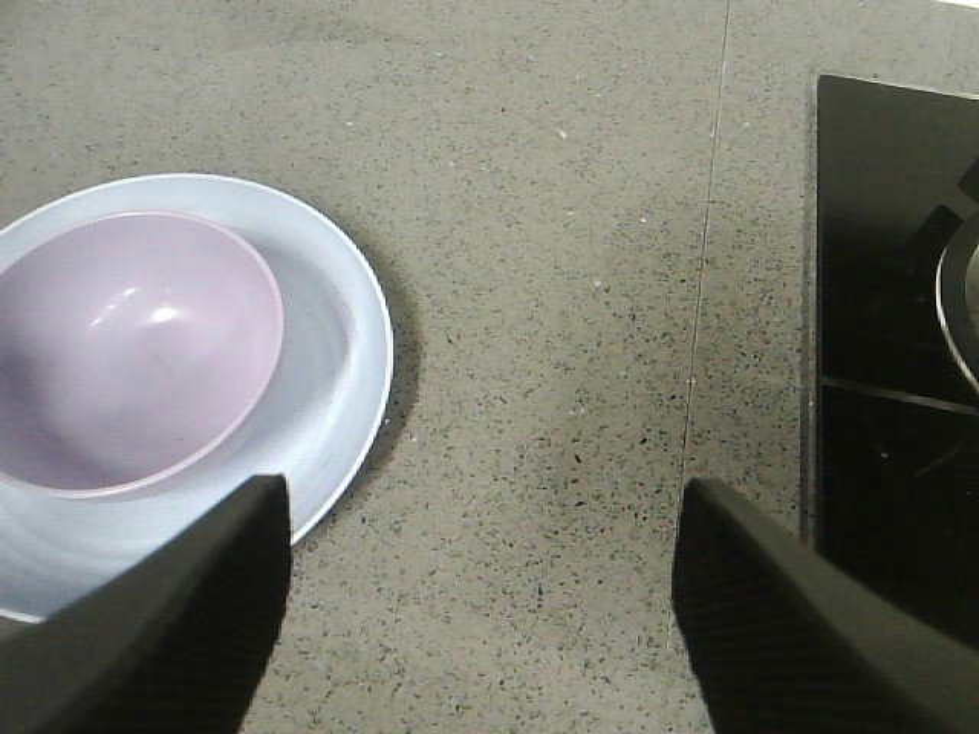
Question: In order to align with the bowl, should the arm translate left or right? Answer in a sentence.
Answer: The answer is left.

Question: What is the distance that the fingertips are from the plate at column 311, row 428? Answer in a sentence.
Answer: It's 9.2 in.

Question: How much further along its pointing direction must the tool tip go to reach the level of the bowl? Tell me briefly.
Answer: 9.7 in along the approach axis.

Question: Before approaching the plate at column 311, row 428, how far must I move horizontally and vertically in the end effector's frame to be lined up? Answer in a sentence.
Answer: You'd move 3.1 in to the left and 3.5 in down.

